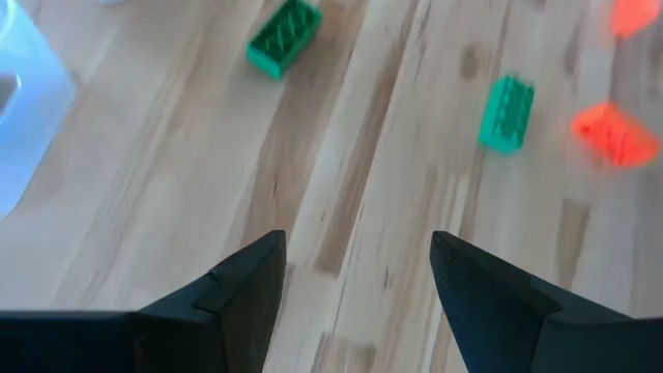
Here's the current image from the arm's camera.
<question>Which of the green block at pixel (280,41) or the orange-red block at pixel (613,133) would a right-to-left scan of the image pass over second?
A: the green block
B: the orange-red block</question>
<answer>A</answer>
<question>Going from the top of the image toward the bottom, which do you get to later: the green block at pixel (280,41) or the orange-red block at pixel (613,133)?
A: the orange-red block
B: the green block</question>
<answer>A</answer>
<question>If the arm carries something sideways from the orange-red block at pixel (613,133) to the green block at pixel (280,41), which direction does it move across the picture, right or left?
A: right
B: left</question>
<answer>B</answer>
